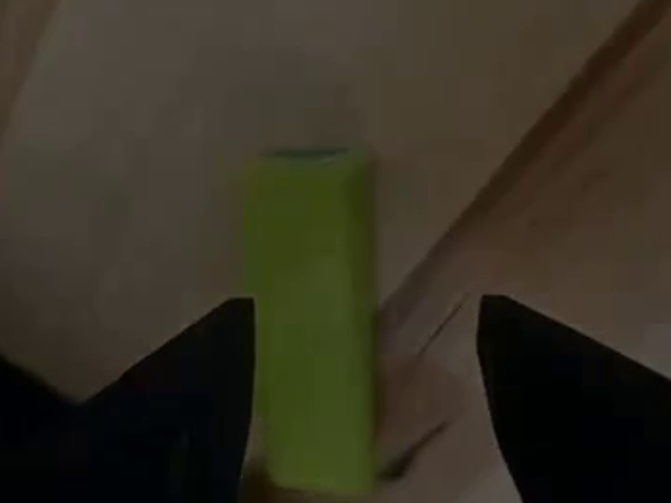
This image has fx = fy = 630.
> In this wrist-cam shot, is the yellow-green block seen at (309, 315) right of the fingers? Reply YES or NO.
NO
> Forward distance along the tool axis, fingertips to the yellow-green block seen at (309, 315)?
Approx. 0.7 in.
